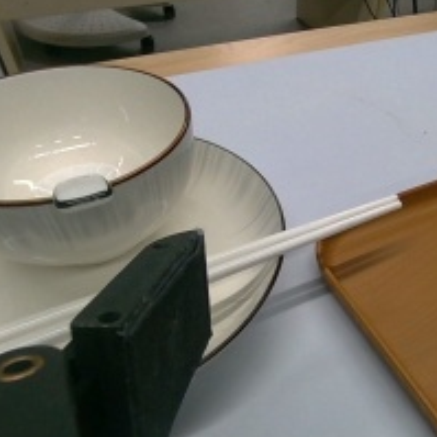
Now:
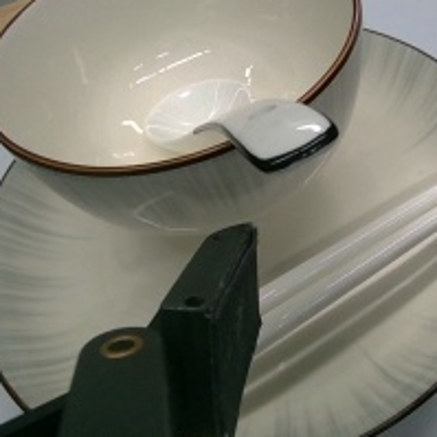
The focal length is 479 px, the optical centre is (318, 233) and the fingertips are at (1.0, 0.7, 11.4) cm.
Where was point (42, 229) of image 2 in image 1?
out of view
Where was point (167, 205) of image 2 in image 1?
[36, 237]
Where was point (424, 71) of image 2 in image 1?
[252, 182]
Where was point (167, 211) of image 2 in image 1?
[35, 243]
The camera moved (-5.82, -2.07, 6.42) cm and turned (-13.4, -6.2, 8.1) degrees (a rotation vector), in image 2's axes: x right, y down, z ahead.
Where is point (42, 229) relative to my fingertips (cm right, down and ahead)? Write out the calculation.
Match in image 1: out of view, so can't triangulate
Estimated depth ≈ 17.7 cm
Right of the camera = (x - centre x) * depth / focal length = (42 - 318) * 17.7 / 479 = -10.2 cm
Down from the camera = (y - centre y) * depth / focal length = (229 - 233) * 17.7 / 479 = -0.1 cm
From the fingertips = (right, down, depth) - fingertips = (-10.2, -0.1, 17.7) - (1.0, 0.7, 11.4) = (-11.2, -0.8, 6.3) cm
If I closed now, would that point be between the fingertips? no
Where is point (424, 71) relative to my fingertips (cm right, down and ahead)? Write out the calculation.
Match in image 1: (252, 182)
Lens distortion: small
With the camera's turn undone = (252, 182) rotated by (13.4, 6.2, -8.1) degrees = (287, 72)
Shift in x = 287 - 424 = -137 px
Pixels from centre = 287 - 318 = -31 px
Depth = (focal length * move right - pixels from centre * move ahead) / shift = (479 * (-5.82) - (-31) * 6.42) / (-137) = (-2787.78 - (-199.02)) / (-137) = -2588.76 / (-137) = 18.9 cm
Right of the camera = (x - centre x) * depth / focal length = (424 - 318) * 18.9 / 479 = 4.2 cm
Down from the camera = (y - centre y) * depth / focal length = (71 - 233) * 18.9 / 479 = -6.4 cm
From the fingertips = (right, down, depth) - fingertips = (4.2, -6.4, 18.9) - (1.0, 0.7, 11.4) = (3.2, -7.1, 7.5) cm
If I closed now, would that point be between the fingertips? no
